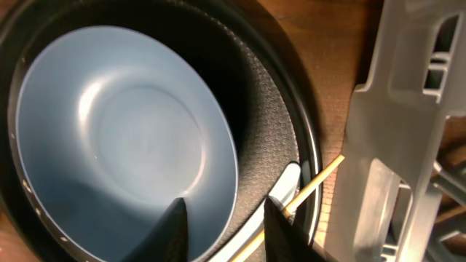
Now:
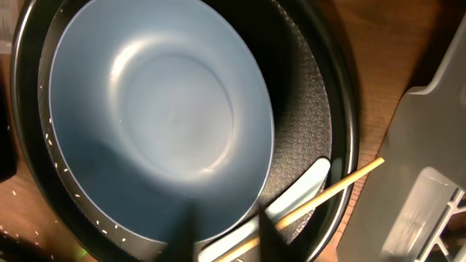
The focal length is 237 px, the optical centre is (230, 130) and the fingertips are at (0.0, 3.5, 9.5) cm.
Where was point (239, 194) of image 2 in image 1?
[218, 210]
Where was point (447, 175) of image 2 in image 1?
[387, 165]
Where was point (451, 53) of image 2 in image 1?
[376, 53]
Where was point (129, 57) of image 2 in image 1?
[95, 95]
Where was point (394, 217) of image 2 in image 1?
[358, 209]
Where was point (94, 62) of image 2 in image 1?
[60, 105]
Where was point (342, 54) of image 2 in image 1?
[288, 65]
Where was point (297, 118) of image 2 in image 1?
[262, 129]
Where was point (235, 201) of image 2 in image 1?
[215, 217]
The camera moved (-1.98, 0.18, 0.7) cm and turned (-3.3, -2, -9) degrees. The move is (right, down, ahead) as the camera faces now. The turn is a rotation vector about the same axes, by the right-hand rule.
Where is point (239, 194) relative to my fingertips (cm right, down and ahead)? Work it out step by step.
Same point in image 1: (218, 210)
Lens distortion: small
Without the rotation = (218, 210) rotated by (3.3, 2, 9) degrees = (215, 193)
Disparity in x = 215 - 239 = -24 px
Pixels from centre = 215 - 230 = -15 px
Depth = (focal length · move right - pixels from centre · move ahead) / disparity = (237 · (-1.98) - (-15) · 0.7) / (-24) = (-469.26 - (-10.5)) / (-24) = -458.76 / (-24) = 19.1 cm
Right of the camera = (x - centre x) · depth / focal length = (239 - 230) · 19.1 / 237 = 0.7 cm
Down from the camera = (y - centre y) · depth / focal length = (194 - 130) · 19.1 / 237 = 5.2 cm
From the fingertips = (right, down, depth) - fingertips = (0.7, 5.2, 19.1) - (0.0, 3.5, 9.5) = (0.7, 1.7, 9.6) cm
Between the fingers? no
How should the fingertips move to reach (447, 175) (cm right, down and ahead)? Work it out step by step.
Same point in image 1: (387, 165)
Lens distortion: small
Without the rotation = (387, 165) rotated by (3.3, 2, 9) degrees = (391, 177)
Disparity in x = 391 - 447 = -56 px
Pixels from centre = 391 - 230 = 161 px
Depth = (focal length · move right - pixels from centre · move ahead) / disparity = (237 · (-1.98) - 161 · 0.7) / (-56) = (-469.26 - 112.7) / (-56) = -581.96 / (-56) = 10.4 cm
Right of the camera = (x - centre x) · depth / focal length = (447 - 230) · 10.4 / 237 = 9.5 cm
Down from the camera = (y - centre y) · depth / focal length = (175 - 130) · 10.4 / 237 = 2.0 cm
From the fingertips = (right, down, depth) - fingertips = (9.5, 2.0, 10.4) - (0.0, 3.5, 9.5) = (9.5, -1.5, 0.9) cm
Between the fingers? no
